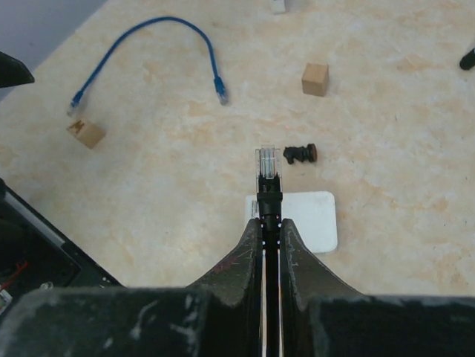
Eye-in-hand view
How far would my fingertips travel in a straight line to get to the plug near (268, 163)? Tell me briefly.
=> The Euclidean distance from the gripper fingertips to the plug near (268, 163) is 0.029 metres.
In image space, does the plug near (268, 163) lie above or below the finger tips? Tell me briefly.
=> In the picture, the plug near (268, 163) is above the finger tips.
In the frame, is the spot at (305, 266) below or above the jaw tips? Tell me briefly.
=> The spot at (305, 266) appears below the jaw tips in the frame.
